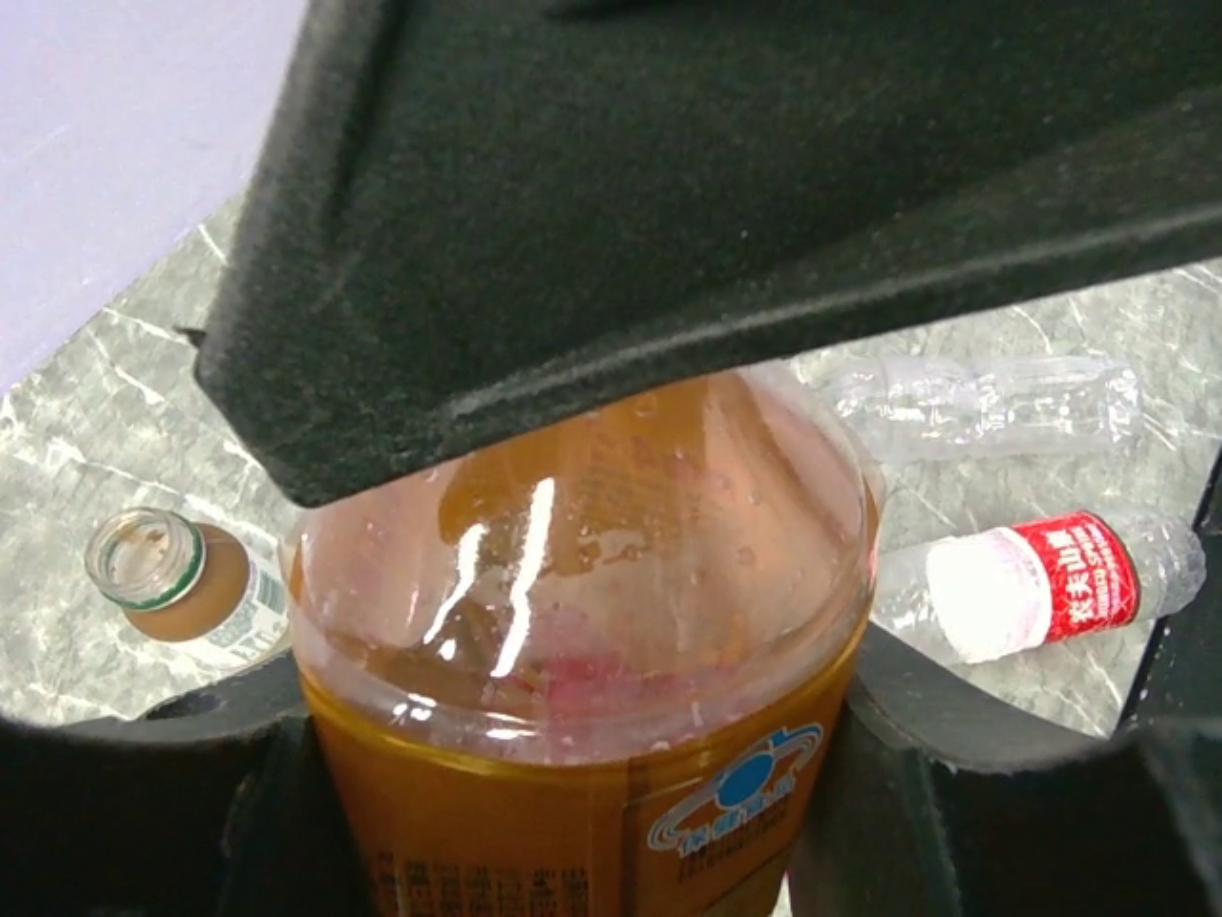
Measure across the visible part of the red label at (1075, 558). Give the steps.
Real span ≈ 5.9 cm
Endpoints: (1064, 517), (1096, 629)
Span in pixels = √((1096 − 1064)² + (629 − 517)²) = 116 px
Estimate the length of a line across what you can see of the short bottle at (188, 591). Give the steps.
Real span ≈ 5.0 cm
Endpoints: (165, 640), (219, 528)
Span in pixels = √((219 − 165)² + (640 − 528)²) = 124 px
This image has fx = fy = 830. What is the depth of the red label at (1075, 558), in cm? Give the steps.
Depth = focal length × real span / span in pixels = 830 × 5.9 / 116 = 42.2 cm
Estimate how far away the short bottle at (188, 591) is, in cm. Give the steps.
Depth = focal length × real span / span in pixels = 830 × 5.0 / 124 = 33.5 cm
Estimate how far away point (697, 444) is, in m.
0.076
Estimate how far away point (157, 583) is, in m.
0.325
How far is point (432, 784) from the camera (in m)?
0.068
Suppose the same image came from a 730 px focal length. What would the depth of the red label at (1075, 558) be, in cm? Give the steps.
Depth = focal length × real span / span in pixels = 730 × 5.9 / 116 = 37.1 cm
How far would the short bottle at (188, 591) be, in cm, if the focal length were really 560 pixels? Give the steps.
Depth = focal length × real span / span in pixels = 560 × 5.0 / 124 = 22.6 cm
